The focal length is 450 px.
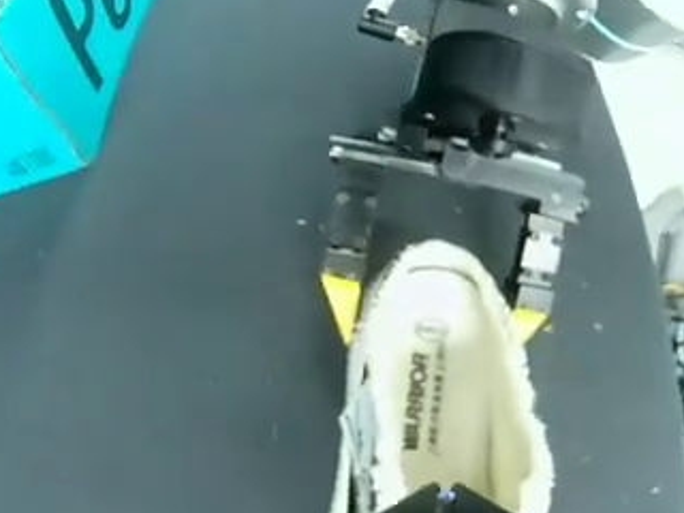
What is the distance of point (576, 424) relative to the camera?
0.795 ft

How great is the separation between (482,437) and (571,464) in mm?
94

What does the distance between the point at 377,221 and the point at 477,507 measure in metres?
0.211

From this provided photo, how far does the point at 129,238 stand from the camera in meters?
0.275

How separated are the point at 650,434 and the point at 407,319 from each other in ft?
0.647

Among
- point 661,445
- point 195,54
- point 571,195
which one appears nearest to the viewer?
point 571,195

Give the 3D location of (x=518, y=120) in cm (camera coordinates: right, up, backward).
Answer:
(6.3, 5.3, -15.5)

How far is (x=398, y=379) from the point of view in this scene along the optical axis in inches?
8.75

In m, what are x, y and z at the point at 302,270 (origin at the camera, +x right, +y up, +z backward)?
(-0.024, -0.008, -0.271)

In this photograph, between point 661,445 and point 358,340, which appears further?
point 661,445

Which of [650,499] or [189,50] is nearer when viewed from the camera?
[650,499]

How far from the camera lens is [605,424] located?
0.242 metres

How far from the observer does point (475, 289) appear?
0.742 feet

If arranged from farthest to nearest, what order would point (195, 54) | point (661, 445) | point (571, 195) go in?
point (195, 54) → point (661, 445) → point (571, 195)

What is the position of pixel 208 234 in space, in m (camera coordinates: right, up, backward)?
(-0.085, 0.016, -0.277)

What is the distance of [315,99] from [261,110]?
0.127ft

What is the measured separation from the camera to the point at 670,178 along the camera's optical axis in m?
1.218

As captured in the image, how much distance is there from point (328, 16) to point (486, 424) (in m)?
0.334

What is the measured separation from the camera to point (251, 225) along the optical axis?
0.280 m

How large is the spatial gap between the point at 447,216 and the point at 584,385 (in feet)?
0.468

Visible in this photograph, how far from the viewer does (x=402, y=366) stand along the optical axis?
224 millimetres

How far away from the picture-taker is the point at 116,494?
22.1 centimetres
